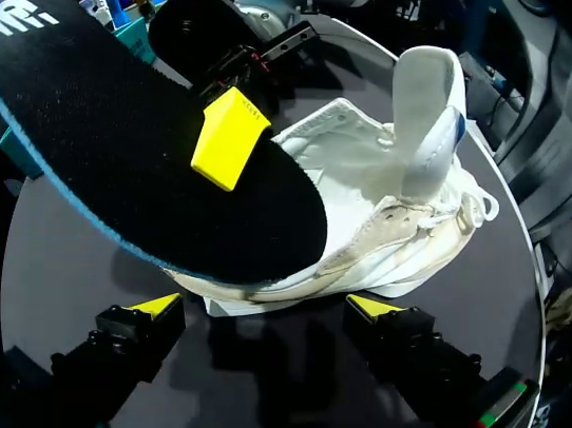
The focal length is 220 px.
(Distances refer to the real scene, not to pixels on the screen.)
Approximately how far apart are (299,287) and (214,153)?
0.069 m

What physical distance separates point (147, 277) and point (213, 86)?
17.6 cm

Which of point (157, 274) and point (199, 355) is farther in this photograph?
point (157, 274)

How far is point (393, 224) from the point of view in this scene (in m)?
0.095

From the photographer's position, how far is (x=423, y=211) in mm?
101

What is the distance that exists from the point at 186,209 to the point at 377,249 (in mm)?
85

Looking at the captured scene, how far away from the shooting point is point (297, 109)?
0.284 meters

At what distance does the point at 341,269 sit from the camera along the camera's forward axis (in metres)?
0.100

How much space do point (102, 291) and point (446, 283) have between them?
0.356m

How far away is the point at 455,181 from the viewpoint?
0.116m

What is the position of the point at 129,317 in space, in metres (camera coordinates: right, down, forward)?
(-0.055, 0.036, 0.058)

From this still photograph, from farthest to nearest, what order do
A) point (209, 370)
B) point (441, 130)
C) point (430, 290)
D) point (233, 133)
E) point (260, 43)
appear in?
point (430, 290) → point (209, 370) → point (260, 43) → point (233, 133) → point (441, 130)

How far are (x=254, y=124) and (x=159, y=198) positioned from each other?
53 mm

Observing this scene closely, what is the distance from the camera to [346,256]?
96 mm

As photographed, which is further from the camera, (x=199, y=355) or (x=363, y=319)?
(x=199, y=355)

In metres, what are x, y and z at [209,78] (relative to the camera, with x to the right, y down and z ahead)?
(-0.051, -0.094, 0.127)

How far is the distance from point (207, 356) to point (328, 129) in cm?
18.9

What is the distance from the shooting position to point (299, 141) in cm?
12.4

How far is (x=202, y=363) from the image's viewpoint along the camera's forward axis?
0.145 meters

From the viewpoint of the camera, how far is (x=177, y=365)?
0.465ft

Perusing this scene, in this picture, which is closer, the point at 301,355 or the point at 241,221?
the point at 241,221

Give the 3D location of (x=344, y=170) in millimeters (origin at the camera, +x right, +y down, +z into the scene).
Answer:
(39, -29, 143)

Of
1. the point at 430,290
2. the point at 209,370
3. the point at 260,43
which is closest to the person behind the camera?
the point at 260,43
